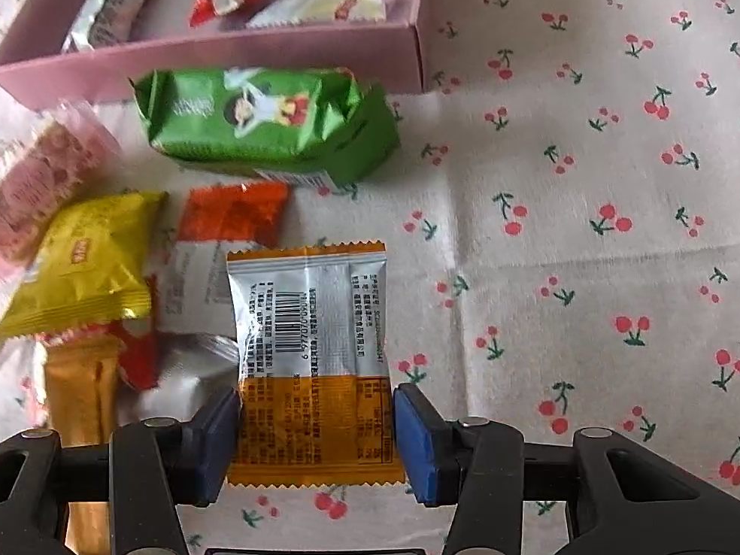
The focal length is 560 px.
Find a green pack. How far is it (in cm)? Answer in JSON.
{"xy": [267, 120], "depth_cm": 20.2}
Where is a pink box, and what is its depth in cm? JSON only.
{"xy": [202, 48], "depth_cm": 23.4}
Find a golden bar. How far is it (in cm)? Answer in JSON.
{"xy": [86, 406], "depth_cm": 19.9}
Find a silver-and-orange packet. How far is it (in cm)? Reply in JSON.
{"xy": [308, 338], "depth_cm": 13.7}
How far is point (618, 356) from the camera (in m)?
0.177
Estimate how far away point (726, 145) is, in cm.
18.8
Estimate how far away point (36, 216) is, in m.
0.242
